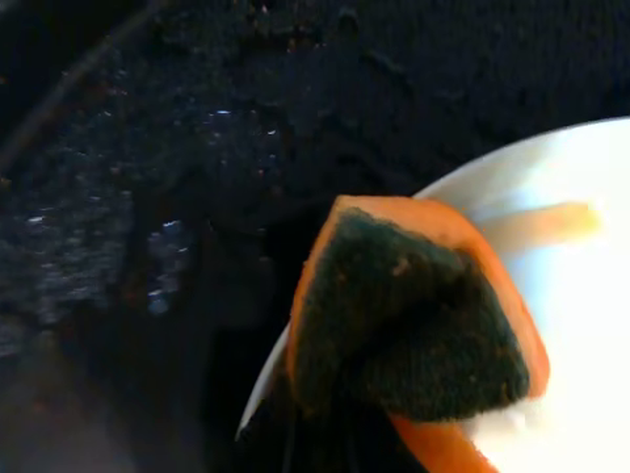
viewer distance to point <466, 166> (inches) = 4.2
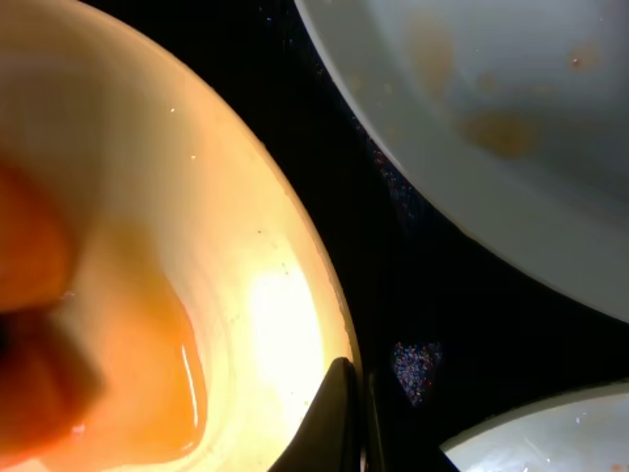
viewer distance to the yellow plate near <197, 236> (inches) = 4.5
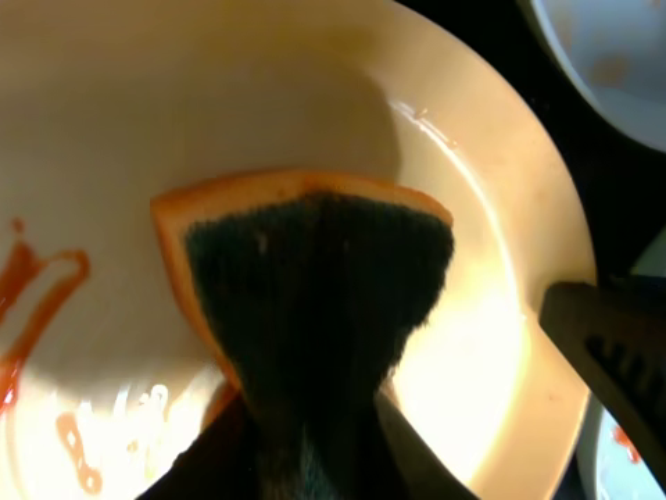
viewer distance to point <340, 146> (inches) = 4.1
